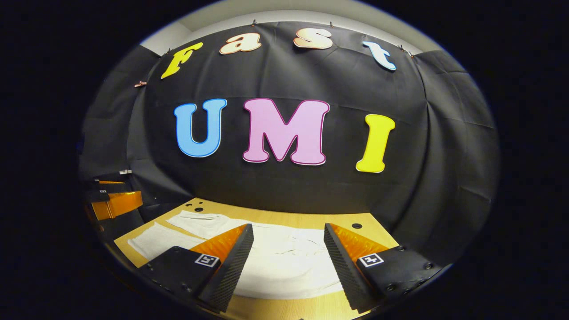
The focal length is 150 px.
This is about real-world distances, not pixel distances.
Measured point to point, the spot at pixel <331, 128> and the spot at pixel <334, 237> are 53 cm apart.
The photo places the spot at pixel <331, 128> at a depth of 55 cm.
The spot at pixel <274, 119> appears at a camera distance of 55 cm.
